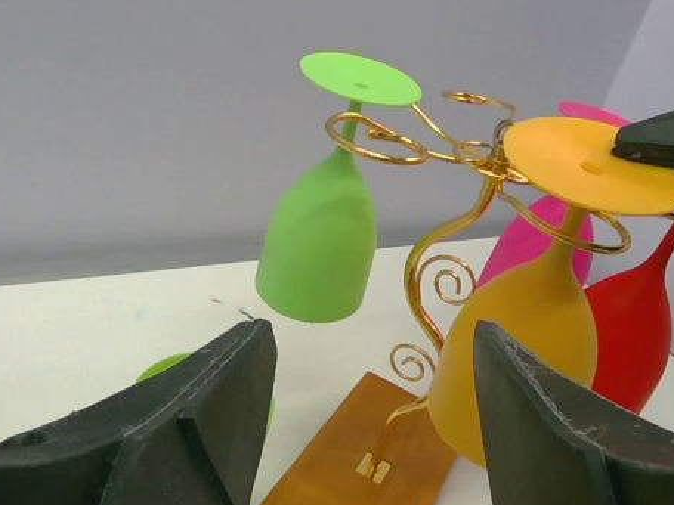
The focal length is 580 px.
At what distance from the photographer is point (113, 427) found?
0.263ft

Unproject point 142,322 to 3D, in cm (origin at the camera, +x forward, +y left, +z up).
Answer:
(63.9, 20.7, -7.6)

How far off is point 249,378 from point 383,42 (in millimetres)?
651

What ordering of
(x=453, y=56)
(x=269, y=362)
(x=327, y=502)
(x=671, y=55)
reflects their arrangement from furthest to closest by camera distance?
(x=671, y=55), (x=453, y=56), (x=327, y=502), (x=269, y=362)

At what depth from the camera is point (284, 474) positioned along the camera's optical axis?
488 millimetres

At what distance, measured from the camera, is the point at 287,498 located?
18.46 inches

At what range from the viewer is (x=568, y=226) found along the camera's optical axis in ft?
0.794

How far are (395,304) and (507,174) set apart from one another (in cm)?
43.2

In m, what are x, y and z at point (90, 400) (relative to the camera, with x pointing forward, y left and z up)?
(0.543, 0.222, -0.135)

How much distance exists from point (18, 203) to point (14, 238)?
0.046 m

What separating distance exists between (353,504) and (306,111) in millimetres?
458

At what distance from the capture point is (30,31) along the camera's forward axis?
560mm

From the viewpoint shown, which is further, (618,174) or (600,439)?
(618,174)

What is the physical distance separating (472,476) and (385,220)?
1.432 feet

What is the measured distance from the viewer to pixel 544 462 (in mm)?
75

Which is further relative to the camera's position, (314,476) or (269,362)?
(314,476)

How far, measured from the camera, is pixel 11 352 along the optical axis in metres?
0.574

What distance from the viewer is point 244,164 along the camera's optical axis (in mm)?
731

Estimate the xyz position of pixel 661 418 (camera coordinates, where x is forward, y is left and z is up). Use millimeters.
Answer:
(662, -394, -203)

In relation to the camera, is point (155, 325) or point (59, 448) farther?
point (155, 325)

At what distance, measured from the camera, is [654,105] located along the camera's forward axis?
33.37 inches

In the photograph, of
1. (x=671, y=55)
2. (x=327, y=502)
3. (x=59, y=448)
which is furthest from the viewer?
(x=671, y=55)

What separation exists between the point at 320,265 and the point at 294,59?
0.370 m
